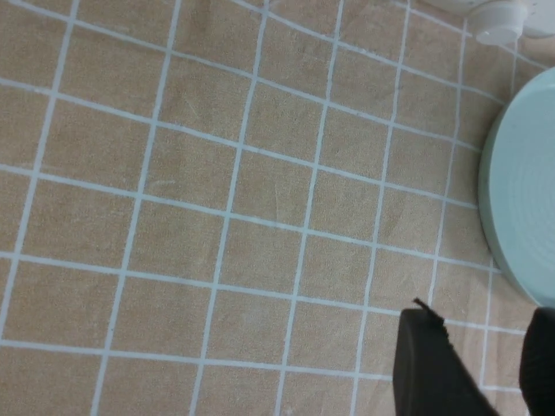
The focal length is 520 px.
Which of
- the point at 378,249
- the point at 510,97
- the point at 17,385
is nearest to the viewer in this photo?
the point at 17,385

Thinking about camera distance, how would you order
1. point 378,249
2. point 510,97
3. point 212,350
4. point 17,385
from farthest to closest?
point 510,97, point 378,249, point 212,350, point 17,385

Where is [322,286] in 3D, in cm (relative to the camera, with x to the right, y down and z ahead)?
(2.7, 4.7, 31.4)

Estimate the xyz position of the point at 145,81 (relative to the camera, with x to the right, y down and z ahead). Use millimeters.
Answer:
(-69, -66, 273)

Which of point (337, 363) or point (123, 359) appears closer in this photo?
point (123, 359)

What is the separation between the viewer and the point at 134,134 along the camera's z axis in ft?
0.88

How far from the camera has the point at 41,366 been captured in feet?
0.80

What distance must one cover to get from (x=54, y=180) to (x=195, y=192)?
0.07m

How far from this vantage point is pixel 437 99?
364 mm

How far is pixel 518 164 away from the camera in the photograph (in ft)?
1.27

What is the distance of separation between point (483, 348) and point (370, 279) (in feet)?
0.36

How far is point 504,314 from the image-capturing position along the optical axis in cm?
38.0

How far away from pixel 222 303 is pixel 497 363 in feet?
0.71

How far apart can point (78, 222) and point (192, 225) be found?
57 mm

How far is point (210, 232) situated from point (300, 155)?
7.3 centimetres

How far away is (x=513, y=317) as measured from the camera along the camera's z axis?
0.38 metres

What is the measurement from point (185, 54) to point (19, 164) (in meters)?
0.10

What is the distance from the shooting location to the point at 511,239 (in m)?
0.38

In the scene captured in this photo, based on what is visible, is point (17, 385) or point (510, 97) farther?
point (510, 97)

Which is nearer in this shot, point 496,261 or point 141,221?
point 141,221

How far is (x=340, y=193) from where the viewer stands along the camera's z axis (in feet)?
1.06

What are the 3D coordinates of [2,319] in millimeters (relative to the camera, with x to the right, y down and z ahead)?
(-125, 51, 238)

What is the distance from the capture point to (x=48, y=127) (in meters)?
0.25
